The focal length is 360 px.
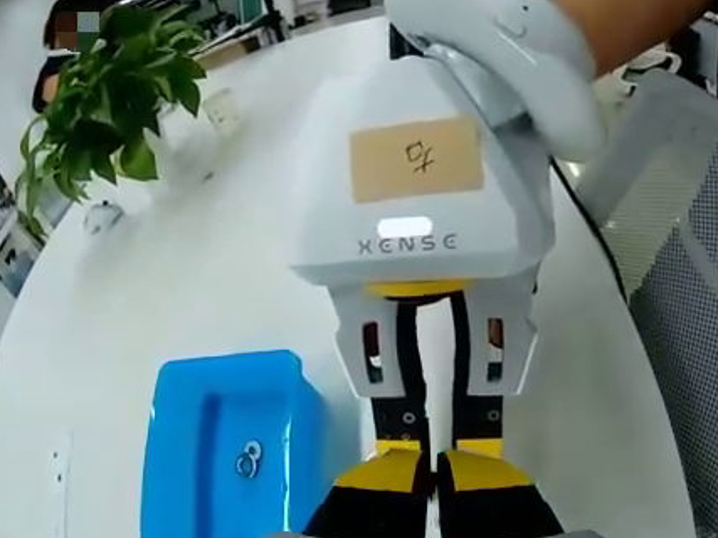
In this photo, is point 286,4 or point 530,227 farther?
point 286,4

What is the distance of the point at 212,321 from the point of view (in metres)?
0.32

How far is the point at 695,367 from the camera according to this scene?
175 millimetres

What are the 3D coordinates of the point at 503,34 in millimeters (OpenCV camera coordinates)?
(25, -47, 54)

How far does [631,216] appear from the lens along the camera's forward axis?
0.26 meters

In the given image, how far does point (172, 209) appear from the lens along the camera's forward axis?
0.50 m

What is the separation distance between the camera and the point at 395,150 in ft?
0.22

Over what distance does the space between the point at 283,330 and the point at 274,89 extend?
2.288 ft

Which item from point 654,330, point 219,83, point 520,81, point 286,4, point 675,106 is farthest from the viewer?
point 286,4

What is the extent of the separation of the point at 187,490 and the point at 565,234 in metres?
0.37

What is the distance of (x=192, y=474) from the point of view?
0.701 feet

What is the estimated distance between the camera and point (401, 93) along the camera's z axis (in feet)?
0.23

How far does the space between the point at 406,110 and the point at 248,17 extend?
1.67m

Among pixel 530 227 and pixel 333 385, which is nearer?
pixel 530 227

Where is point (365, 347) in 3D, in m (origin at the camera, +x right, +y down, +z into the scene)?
(0.002, 0.032, 0.144)

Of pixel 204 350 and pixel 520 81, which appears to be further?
pixel 204 350

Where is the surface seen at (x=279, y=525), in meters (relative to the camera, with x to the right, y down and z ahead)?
(-0.060, 0.162, 0.183)

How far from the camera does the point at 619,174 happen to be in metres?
0.25

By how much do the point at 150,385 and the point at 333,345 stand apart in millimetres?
198

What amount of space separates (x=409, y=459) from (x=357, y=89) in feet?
0.35

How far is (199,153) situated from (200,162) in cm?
4.9

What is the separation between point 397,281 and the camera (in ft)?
0.24

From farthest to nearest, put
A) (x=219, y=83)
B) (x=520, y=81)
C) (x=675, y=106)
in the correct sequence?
(x=219, y=83)
(x=675, y=106)
(x=520, y=81)
